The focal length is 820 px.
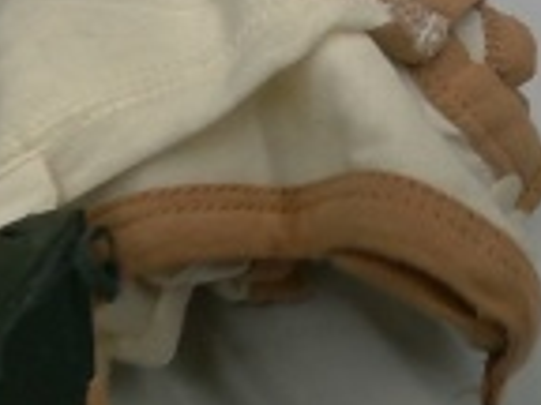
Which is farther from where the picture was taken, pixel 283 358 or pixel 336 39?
pixel 283 358

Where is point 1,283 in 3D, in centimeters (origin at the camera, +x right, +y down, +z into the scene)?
(-2.5, 0.8, 7.7)

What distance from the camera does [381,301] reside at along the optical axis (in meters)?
0.164

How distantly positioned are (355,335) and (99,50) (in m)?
0.072

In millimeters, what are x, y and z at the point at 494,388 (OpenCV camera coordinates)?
(38, 31, 136)

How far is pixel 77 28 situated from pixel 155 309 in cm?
5.0

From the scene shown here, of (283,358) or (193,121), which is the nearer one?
(193,121)

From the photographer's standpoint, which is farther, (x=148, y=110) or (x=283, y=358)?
(x=283, y=358)

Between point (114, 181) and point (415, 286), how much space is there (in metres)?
0.049

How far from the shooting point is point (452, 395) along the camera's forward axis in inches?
6.01

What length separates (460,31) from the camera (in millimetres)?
141

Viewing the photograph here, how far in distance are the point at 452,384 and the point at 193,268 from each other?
0.058 m

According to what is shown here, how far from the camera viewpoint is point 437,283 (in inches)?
4.88

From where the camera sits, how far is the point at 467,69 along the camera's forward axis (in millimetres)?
138

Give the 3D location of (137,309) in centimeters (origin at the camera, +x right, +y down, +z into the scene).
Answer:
(-2.0, 1.6, 12.3)

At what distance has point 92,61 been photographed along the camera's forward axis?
0.439ft

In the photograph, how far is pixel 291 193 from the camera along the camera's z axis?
0.127 m

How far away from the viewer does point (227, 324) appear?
0.161 meters

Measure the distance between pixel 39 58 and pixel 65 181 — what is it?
0.029 metres

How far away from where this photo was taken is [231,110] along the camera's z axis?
0.130 meters

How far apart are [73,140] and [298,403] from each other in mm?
65
